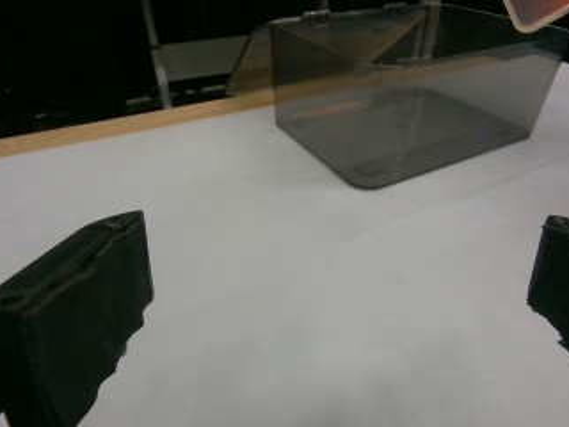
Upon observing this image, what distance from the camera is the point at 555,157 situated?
1.137ft

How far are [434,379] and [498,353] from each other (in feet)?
0.130

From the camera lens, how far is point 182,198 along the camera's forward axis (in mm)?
307

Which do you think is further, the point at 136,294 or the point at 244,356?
the point at 244,356

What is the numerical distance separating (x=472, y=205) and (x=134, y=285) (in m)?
0.272

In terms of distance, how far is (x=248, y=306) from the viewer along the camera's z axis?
22.0 centimetres

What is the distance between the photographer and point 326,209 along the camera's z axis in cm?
29.1

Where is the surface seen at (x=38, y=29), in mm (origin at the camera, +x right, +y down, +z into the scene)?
(-889, -667, 1435)

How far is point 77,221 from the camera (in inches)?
11.30

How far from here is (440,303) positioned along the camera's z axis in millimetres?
216

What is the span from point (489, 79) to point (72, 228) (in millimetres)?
337

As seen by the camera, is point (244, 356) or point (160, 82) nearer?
point (244, 356)

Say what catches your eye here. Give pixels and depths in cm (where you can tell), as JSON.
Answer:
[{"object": "slab", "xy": [544, 9]}, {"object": "box", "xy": [408, 114], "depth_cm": 27.8}]

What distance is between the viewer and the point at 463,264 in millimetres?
240

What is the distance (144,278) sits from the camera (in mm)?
89

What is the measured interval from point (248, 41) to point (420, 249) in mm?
281

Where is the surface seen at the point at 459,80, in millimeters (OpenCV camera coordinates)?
(133, -100, 284)

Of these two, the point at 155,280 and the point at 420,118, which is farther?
the point at 420,118
